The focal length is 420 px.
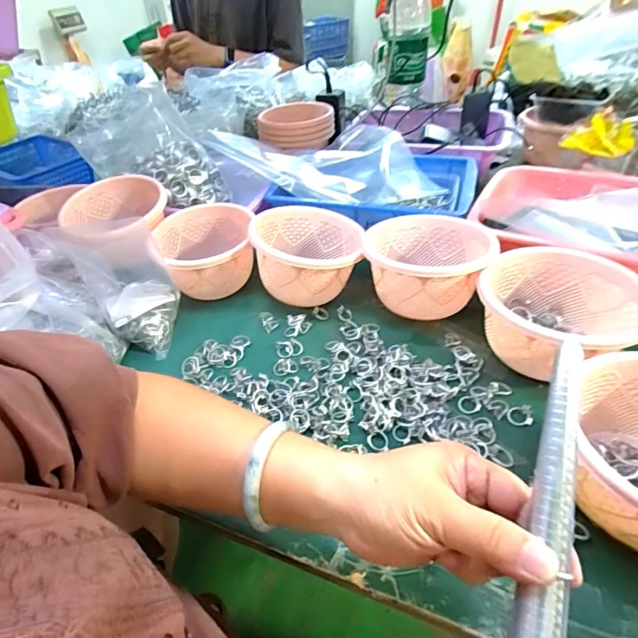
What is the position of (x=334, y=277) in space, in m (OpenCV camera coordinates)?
(0.016, -0.051, 0.519)

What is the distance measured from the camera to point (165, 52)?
3.685 ft

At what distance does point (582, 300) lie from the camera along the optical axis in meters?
0.494

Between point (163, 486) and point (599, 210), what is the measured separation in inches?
24.55

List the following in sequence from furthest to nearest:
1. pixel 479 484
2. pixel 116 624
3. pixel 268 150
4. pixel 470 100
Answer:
pixel 470 100
pixel 268 150
pixel 479 484
pixel 116 624

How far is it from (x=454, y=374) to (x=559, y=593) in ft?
0.881

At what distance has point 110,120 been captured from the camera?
1.070 metres

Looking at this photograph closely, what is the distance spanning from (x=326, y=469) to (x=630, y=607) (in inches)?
9.44

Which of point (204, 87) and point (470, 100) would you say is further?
point (204, 87)

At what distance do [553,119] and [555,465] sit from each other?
2.531ft

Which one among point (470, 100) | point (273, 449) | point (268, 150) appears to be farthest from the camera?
point (470, 100)

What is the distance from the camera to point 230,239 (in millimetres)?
628

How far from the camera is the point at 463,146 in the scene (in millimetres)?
752

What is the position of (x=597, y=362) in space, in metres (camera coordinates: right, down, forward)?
(0.221, 0.034, 0.362)

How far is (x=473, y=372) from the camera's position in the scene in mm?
464

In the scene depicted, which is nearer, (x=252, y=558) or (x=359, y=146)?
(x=359, y=146)

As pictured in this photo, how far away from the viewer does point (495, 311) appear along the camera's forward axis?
1.481 feet

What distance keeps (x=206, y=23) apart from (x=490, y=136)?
3.110 ft

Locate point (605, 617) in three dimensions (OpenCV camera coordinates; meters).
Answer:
(0.190, 0.199, 0.308)

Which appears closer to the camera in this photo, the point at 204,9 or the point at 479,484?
the point at 479,484

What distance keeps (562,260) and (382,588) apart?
380 millimetres

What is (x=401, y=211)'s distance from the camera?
23.42 inches

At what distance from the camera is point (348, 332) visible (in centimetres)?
52.1
